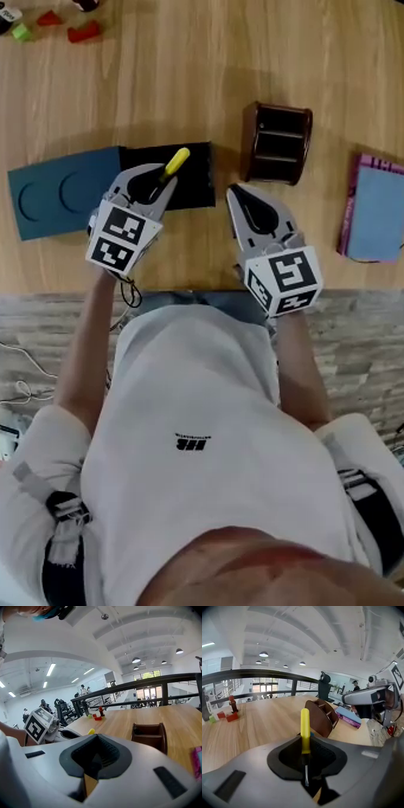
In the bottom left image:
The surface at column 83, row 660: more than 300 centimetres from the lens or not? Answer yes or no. No.
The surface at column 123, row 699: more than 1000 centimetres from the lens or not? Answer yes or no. No.
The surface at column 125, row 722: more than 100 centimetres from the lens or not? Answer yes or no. No.
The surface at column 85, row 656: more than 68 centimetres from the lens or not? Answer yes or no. Yes.
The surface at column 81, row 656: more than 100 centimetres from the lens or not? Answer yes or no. Yes.
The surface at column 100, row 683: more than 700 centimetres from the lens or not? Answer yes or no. No.
